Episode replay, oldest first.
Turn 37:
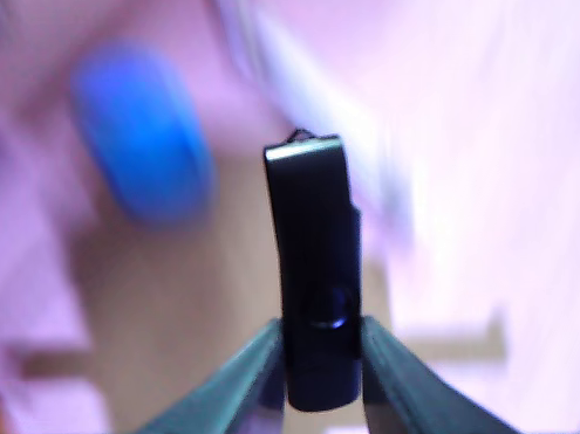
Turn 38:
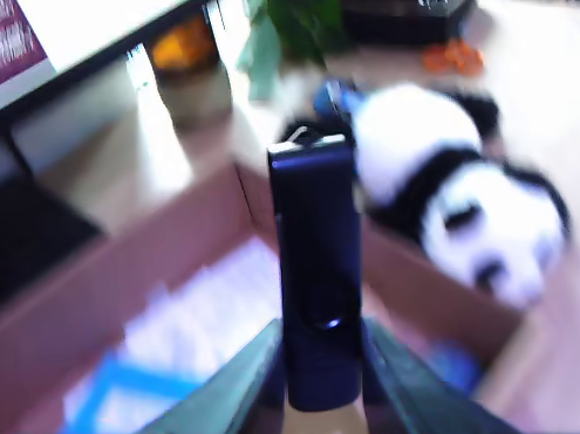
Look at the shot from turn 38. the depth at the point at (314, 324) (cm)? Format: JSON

{"result_cm": 11.9}

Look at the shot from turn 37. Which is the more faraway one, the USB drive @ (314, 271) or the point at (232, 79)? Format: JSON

{"result": "point at (232, 79)"}

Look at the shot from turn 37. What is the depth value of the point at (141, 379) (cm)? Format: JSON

{"result_cm": 20.9}

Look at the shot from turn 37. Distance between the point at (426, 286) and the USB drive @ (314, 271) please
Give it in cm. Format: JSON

{"result_cm": 11.3}

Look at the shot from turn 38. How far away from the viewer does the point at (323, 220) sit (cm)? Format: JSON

{"result_cm": 11.1}

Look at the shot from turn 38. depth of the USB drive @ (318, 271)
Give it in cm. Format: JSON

{"result_cm": 11.5}

